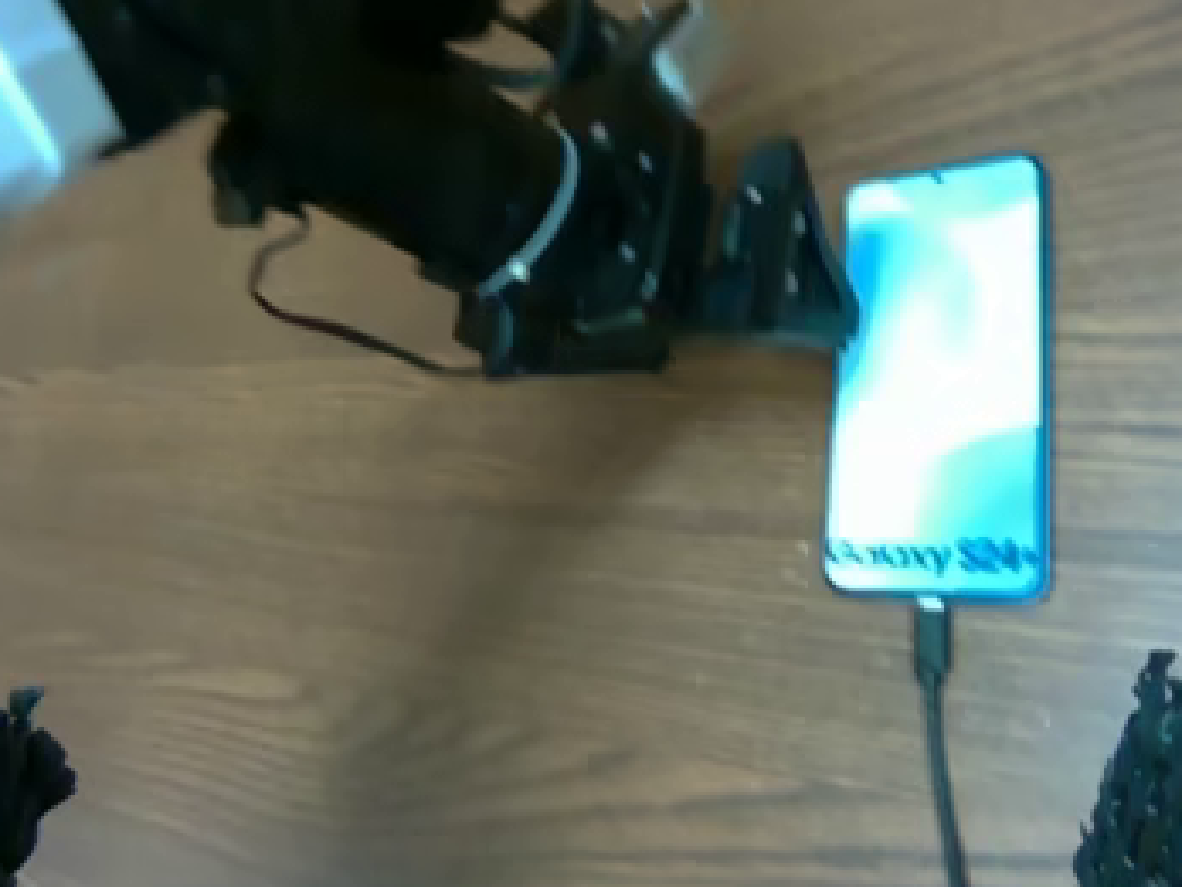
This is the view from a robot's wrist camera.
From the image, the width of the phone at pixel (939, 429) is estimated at 7 centimetres.
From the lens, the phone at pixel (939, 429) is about 38 centimetres away.
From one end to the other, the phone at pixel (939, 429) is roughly 16 centimetres.
